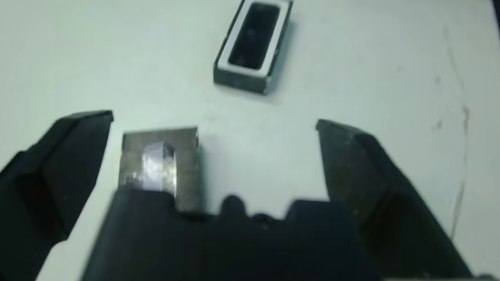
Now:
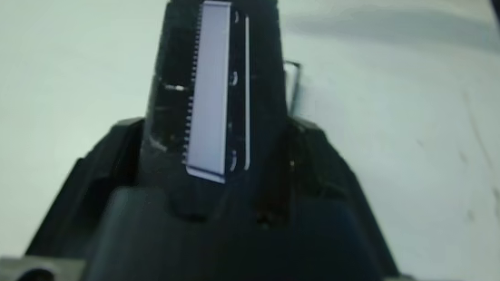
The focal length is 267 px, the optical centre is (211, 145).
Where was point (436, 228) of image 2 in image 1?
[404, 136]
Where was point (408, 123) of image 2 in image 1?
[389, 53]
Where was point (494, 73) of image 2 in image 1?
[476, 12]
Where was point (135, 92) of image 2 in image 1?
[141, 29]
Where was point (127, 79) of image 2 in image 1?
[133, 19]
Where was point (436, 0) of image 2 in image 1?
out of view
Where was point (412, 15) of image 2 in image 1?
out of view
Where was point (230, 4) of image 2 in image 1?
moved
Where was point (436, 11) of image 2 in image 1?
out of view
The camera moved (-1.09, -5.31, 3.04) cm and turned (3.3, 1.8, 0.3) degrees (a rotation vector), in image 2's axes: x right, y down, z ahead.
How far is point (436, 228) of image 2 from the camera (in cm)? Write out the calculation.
Match in image 1: (404, 136)
Lens distortion: small
With the camera's turn undone = (404, 136) rotated by (-3.3, -1.8, -0.3) degrees = (391, 150)
Shift in y = 150 - 228 = -78 px
Pixels from centre = 150 - 145 = 5 px
Depth = (focal length · move down - pixels from centre · move ahead) / shift = (267 · (-5.31) - 5 · 3.04) / (-78) = (-1417.77 - 15.2) / (-78) = -1432.97 / (-78) = 18.4 cm
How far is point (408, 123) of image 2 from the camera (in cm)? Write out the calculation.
Match in image 1: (389, 53)
Lens distortion: small
With the camera's turn undone = (389, 53) rotated by (-3.3, -1.8, -0.3) degrees = (374, 71)
Shift in y = 71 - 123 = -52 px
Pixels from centre = 71 - 145 = -74 px
Depth = (focal length · move down - pixels from centre · move ahead) / shift = (267 · (-5.31) - (-74) · 3.04) / (-52) = (-1417.77 - (-224.96)) / (-52) = -1192.81 / (-52) = 22.9 cm
